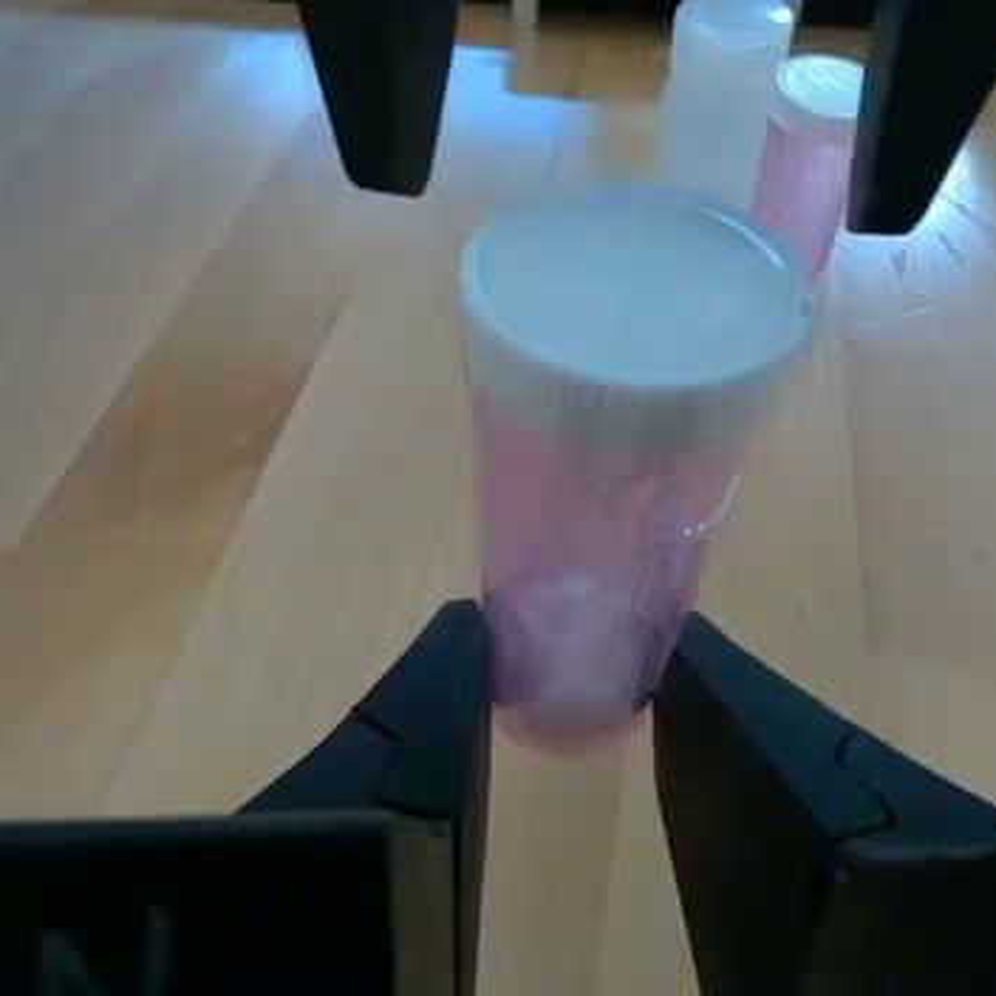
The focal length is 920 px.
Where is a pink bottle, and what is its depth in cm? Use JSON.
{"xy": [638, 307], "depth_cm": 6.9}
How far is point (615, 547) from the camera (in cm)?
7.6
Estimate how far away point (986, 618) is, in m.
0.192
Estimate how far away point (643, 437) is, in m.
0.067
